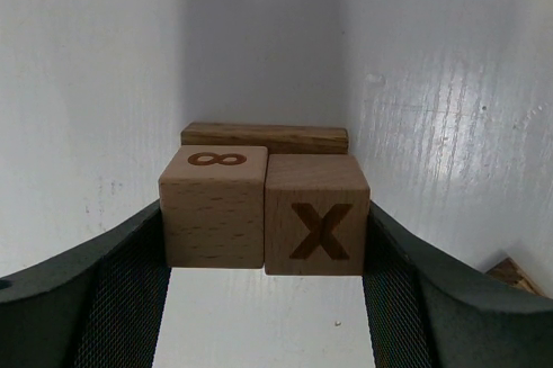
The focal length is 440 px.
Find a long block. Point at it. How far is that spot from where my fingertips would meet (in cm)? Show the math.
Where the fingertips would meet: at (266, 207), depth ≈ 14.9 cm
Long block: at (264, 138), depth ≈ 15.5 cm
Ahead = object depth - fingertip depth = 15.5 - 14.9 = 0.6 cm
Right of the fingertips ≈ -0.1 cm
Down from the fingertips ≈ -2.3 cm
Distance = √(ahead² + right² + down²) = √(0.6² + (-0.1)² + (-2.3)²) = 2.4 cm
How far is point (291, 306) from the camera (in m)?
0.195
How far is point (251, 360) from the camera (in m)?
0.207
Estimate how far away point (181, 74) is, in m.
0.164
